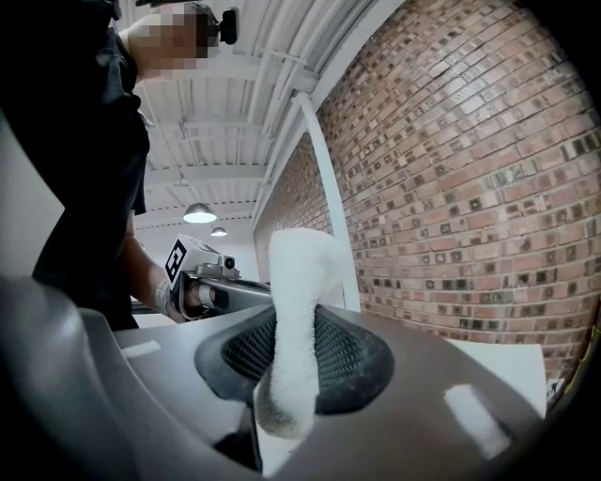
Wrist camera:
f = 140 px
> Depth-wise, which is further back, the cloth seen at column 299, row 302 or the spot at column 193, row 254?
the spot at column 193, row 254
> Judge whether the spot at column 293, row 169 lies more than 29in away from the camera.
yes
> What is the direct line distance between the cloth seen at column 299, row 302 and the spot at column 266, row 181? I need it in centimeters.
260.0cm
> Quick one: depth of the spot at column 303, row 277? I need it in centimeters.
10.1cm
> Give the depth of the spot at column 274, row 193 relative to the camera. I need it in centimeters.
240.3cm
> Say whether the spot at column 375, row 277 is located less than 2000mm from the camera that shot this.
yes
